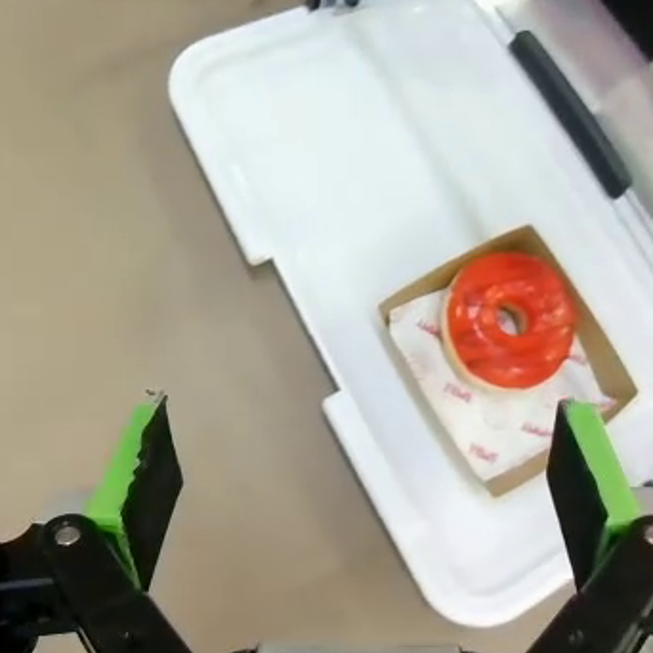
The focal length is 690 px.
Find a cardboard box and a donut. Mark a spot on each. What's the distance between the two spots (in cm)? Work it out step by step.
Cardboard box: pixel (611, 379), depth ≈ 44.4 cm
Donut: pixel (510, 315), depth ≈ 45.9 cm
Difference across the image ≈ 8.3 cm
Depth difference = 45.9 − 44.4 = 1.5 cm
Straight-line distance = √(difference across the image² + depth difference²) = √(8.3² + 1.5²) = 8.4 cm
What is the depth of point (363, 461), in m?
0.406
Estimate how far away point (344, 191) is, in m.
0.491
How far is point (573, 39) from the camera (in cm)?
34.4
